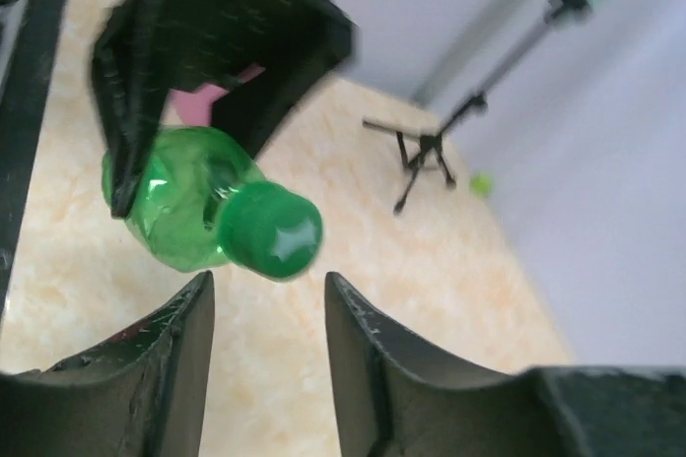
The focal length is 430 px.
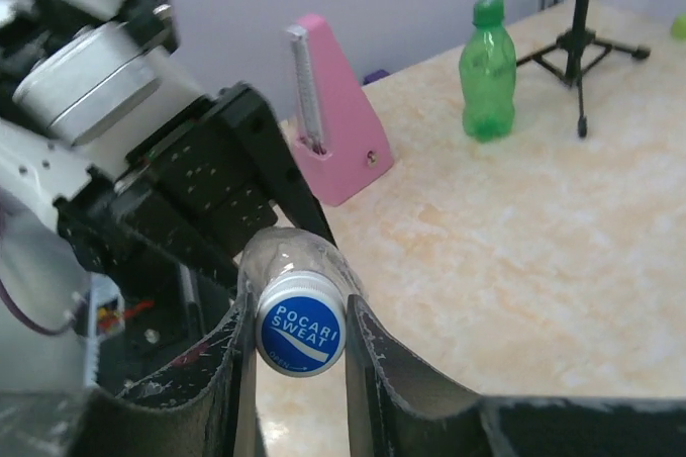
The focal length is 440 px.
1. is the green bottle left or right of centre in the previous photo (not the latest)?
Left.
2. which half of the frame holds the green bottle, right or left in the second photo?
Right.
